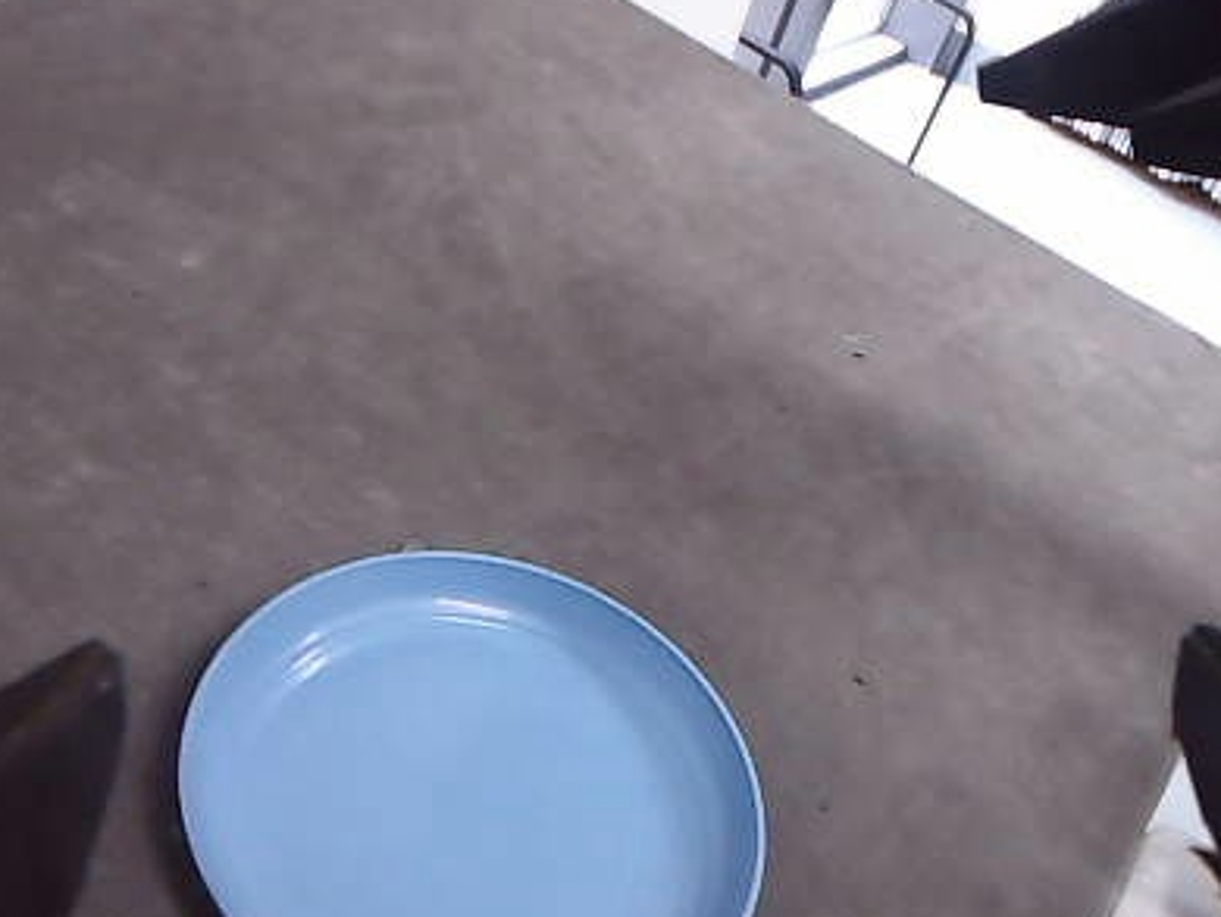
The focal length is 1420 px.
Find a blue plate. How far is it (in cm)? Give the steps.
Pixel: (471, 796)
Opposite edges: (186, 723), (759, 894)
Size in the image = √((759 − 186)² + (894 − 723)²) = 598 px
Actual size ≈ 19.7 cm
Depth = focal length × actual size ÷ size in the image = 1420 × 19.7 ÷ 598 = 46.8 cm
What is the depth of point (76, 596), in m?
0.520
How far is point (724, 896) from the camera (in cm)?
48.1
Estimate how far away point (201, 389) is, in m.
0.632
